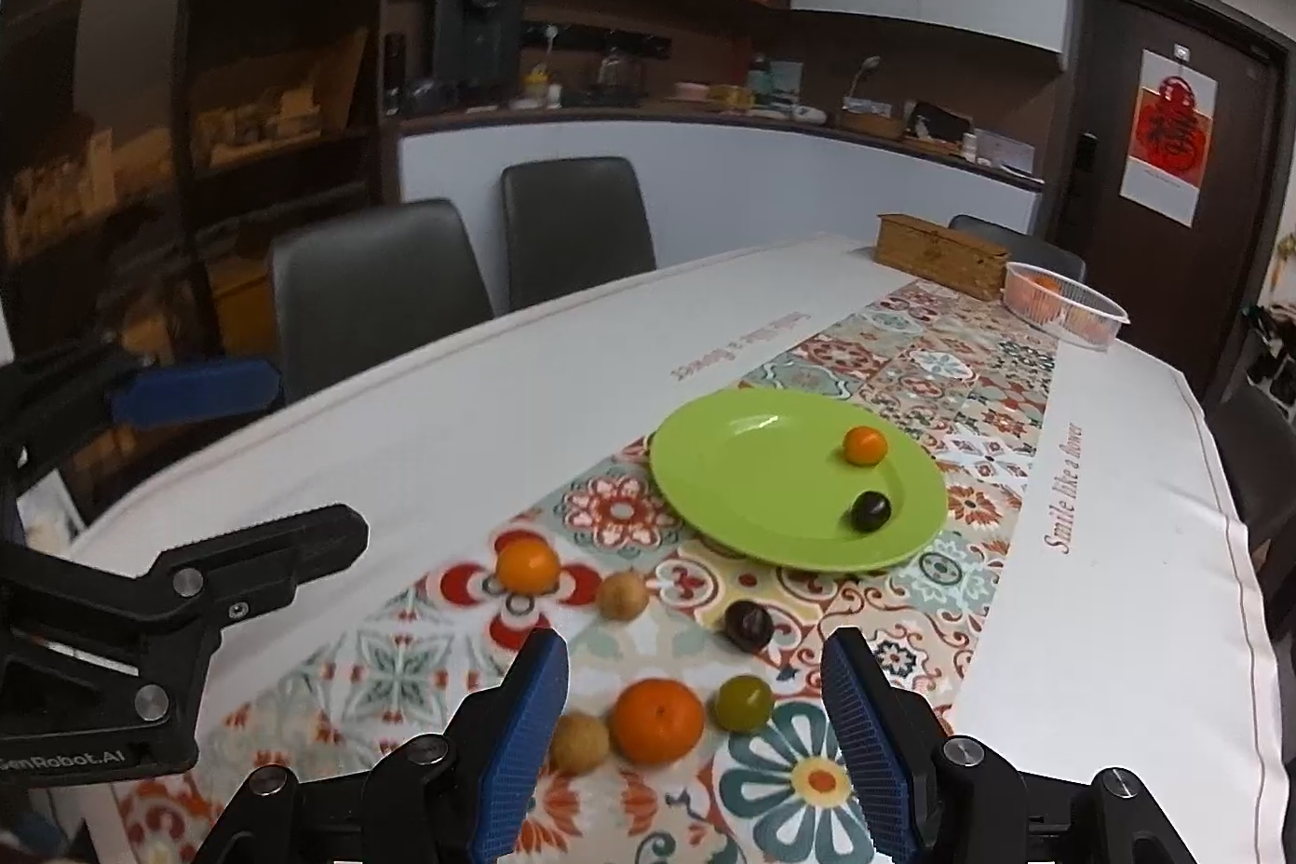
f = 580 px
- Give your best guess for how wide the green fruit at column 745, row 703 is. [cm] Answer in JSON.
- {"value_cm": 2.8}
- Measure the small dark fruit at column 870, row 513 to the green fruit at column 745, row 703, straight line. [cm] Answer in JSON.
- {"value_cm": 17.0}
- Is the orange at column 657, row 720 or is the small dark fruit at column 870, row 513 the farther one from the camera? Answer in JSON.
- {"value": "small dark fruit"}
